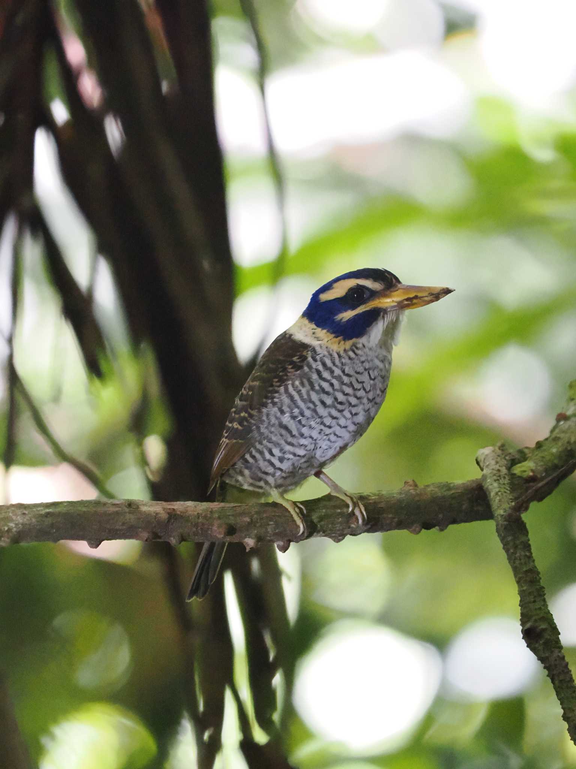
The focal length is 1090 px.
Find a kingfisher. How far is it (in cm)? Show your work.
Pixel: (314, 397)
Opposite edges: (187, 597), (390, 272)
Span in pixels = sqrt((390 - 187)^2 + (597 - 272)^2) = 383 px
Physical span: about 20.3 cm
Depth = focal length * physical span / span in pixels = 1090 * 20.3 / 383 = 57.8 cm
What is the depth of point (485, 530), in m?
0.779
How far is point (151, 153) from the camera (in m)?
0.640
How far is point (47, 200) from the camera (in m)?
0.659
